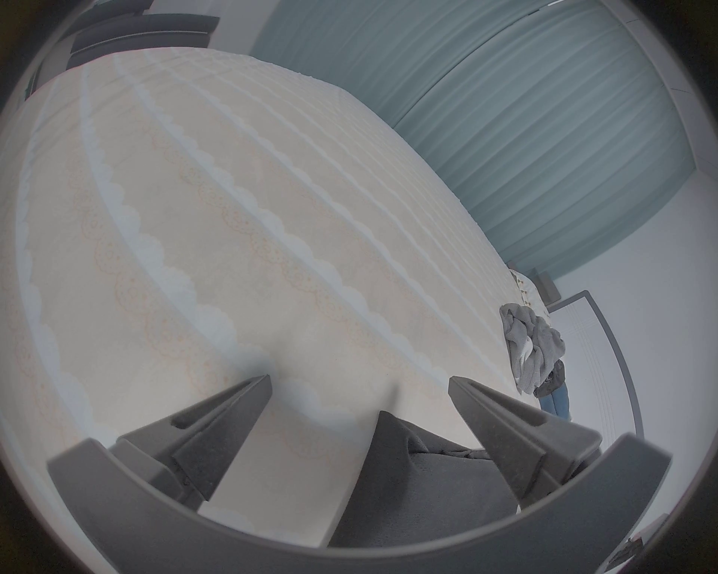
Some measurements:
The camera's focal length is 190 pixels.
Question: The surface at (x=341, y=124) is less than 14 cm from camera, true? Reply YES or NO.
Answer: NO

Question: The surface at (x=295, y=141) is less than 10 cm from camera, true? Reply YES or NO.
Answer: NO

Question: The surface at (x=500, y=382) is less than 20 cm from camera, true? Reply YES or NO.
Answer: NO

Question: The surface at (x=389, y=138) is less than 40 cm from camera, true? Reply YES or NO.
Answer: NO

